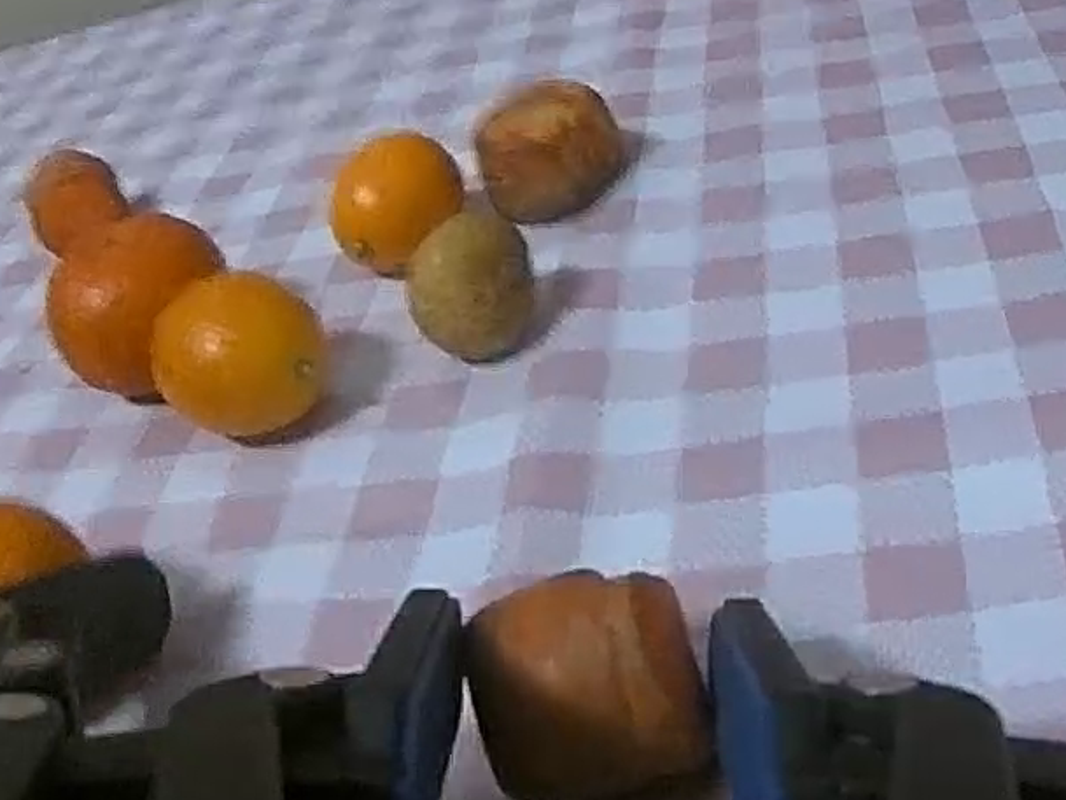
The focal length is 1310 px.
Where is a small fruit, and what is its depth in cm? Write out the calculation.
Location: (399, 184)
Endpoints: (343, 251), (439, 144)
Span in pixels = sqrt((439 - 343)**2 + (251 - 144)**2) = 144 px
Real span ~ 3.2 cm
Distance = focal length * real span / span in pixels = 1310 * 3.2 / 144 = 29.1 cm
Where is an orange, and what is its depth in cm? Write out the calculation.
Location: (233, 350)
Endpoints: (238, 273), (238, 438)
Span in pixels = 438 - 273 = 165 px
Real span ~ 3.1 cm
Distance = focal length * real span / span in pixels = 1310 * 3.1 / 165 = 24.6 cm
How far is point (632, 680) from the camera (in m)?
0.13
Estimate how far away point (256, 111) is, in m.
0.41
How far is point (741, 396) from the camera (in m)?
0.23
